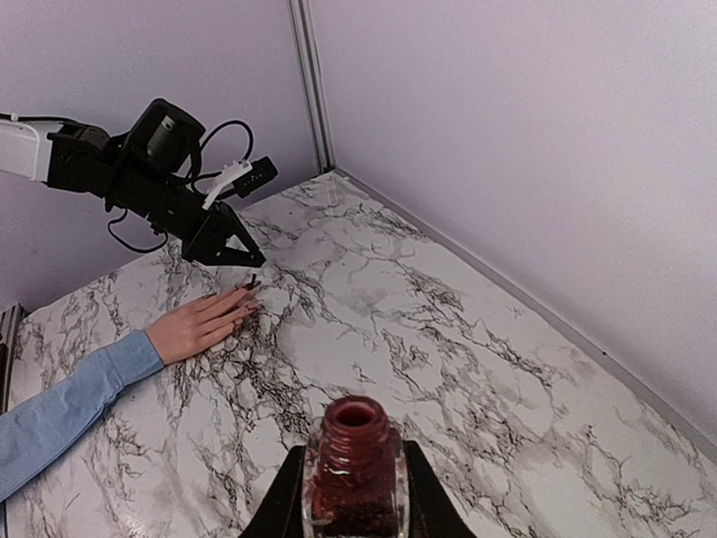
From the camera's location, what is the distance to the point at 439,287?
488 millimetres

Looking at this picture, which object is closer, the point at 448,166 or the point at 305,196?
the point at 448,166

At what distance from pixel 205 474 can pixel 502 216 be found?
454mm

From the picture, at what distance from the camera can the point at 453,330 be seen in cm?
43.3

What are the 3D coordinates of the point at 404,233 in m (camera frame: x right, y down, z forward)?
(0.085, -0.049, 0.583)

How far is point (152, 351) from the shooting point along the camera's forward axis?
1.387ft

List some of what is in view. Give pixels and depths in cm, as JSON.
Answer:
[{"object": "open bottle", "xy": [355, 446], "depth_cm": 7.7}]

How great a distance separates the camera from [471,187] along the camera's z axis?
1.623 feet

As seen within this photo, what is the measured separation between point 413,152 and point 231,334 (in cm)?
37.2

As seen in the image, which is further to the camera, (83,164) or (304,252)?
(304,252)

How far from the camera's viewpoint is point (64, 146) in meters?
0.304

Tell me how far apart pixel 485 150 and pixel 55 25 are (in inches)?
27.38

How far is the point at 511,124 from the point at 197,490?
0.506m

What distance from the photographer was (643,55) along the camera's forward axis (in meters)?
0.221

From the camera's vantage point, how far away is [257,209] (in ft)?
2.298

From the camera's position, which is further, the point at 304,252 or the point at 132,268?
the point at 132,268

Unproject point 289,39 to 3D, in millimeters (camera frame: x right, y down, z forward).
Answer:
(-114, -432, 650)

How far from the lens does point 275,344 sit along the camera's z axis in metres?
0.450
